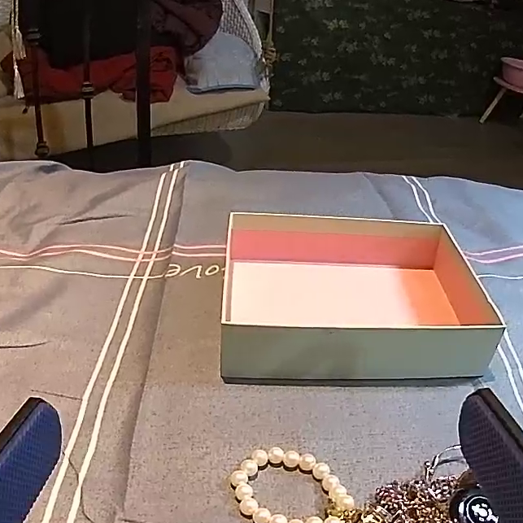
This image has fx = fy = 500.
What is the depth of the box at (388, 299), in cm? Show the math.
Actual size ≈ 21.6 cm
Edges: (223, 296), (491, 301)
Size in pixels = sqrt((491 - 223)^2 + (301 - 296)^2) = 268 px
Distance = focal length * actual size / size in pixels = 500 * 21.6 / 268 = 40.3 cm
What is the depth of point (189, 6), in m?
1.753
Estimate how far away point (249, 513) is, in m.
0.240
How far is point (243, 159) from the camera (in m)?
2.015
